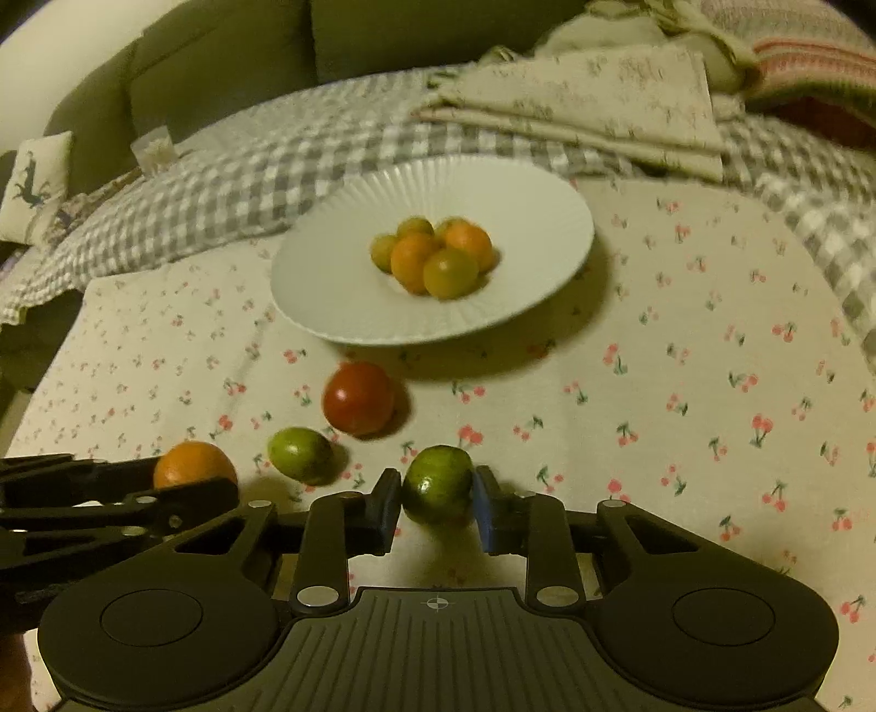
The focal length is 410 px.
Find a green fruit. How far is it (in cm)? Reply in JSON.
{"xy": [436, 488], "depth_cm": 13.5}
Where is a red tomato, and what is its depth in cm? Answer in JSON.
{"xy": [360, 394], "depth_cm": 19.4}
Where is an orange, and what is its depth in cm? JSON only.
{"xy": [192, 460], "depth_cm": 15.3}
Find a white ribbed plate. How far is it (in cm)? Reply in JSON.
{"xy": [327, 285], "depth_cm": 26.1}
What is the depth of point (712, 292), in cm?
20.9
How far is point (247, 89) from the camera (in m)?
0.662
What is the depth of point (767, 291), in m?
0.190
